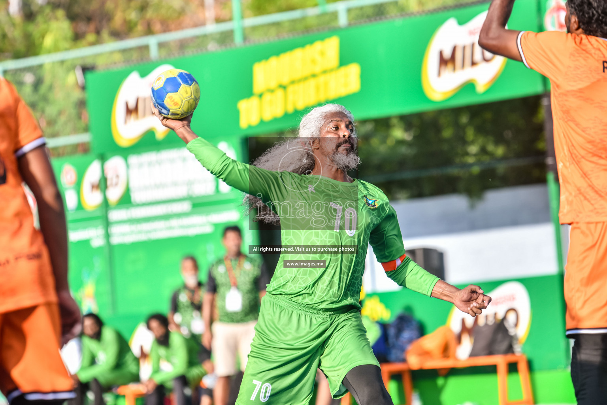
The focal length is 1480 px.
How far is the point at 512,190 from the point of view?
110ft

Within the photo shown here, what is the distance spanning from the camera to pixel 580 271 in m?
6.99

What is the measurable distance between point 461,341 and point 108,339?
420 centimetres

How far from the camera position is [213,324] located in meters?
16.6

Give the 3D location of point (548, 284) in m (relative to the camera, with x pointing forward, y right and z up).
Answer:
(16.41, 2.72, -0.91)

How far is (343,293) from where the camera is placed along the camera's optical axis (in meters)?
7.59

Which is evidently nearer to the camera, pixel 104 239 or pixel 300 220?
pixel 300 220

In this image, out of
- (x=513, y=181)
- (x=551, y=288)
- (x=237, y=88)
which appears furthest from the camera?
(x=513, y=181)

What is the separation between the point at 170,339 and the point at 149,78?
4295 mm

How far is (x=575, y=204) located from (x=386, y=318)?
1003 cm

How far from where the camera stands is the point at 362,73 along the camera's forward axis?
18.1 m

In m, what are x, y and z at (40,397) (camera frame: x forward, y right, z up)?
(4.84, -0.86, -0.64)

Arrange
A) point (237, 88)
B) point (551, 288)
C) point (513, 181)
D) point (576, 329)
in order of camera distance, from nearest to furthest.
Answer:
1. point (576, 329)
2. point (551, 288)
3. point (237, 88)
4. point (513, 181)

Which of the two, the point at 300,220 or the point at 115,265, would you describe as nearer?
the point at 300,220

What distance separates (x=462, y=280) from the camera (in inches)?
1342

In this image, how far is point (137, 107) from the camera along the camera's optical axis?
66.3 feet

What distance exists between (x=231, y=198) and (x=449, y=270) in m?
16.4

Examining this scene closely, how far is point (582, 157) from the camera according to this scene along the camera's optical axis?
7277 millimetres

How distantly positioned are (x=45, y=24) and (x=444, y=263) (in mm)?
25135

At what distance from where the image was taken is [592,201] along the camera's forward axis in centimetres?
711

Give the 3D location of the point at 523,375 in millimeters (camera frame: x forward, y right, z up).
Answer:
(15875, 2367, -1862)

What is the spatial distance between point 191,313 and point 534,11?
538cm

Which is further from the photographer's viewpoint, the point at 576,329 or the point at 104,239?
the point at 104,239
